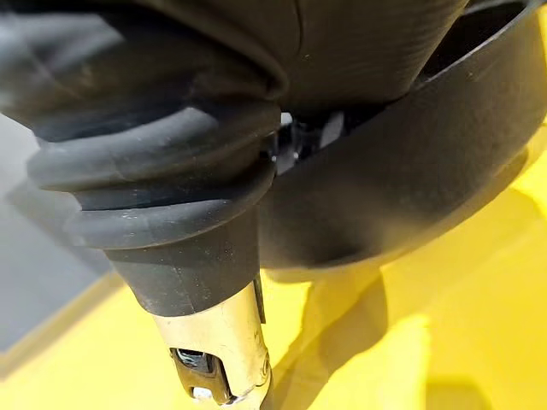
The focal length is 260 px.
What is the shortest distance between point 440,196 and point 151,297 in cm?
11.4

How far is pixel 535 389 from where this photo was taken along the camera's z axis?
0.063 m

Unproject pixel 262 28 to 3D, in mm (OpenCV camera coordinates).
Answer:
(-1, -36, 49)

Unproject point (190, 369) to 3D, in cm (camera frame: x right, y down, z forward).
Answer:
(-2.2, 4.3, 7.3)

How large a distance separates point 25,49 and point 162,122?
22mm

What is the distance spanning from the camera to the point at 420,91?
8.0 cm

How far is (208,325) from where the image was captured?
0.220 ft

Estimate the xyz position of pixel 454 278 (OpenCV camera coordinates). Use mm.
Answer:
(70, 23, 96)

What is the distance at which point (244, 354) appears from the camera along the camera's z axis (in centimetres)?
7.5

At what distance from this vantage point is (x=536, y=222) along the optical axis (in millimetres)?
95

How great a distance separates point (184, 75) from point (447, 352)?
104 mm

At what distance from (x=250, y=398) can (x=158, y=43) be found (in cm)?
9.6

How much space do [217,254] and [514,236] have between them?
110 mm

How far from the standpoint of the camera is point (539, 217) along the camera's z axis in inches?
3.76

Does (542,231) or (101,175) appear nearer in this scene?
(101,175)

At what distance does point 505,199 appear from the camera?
110mm

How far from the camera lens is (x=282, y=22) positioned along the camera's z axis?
0.050 meters

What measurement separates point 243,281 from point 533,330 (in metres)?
0.085

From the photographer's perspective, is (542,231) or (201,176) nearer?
(201,176)

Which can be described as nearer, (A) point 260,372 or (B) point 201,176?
(B) point 201,176

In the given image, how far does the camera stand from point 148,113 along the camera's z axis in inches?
1.87
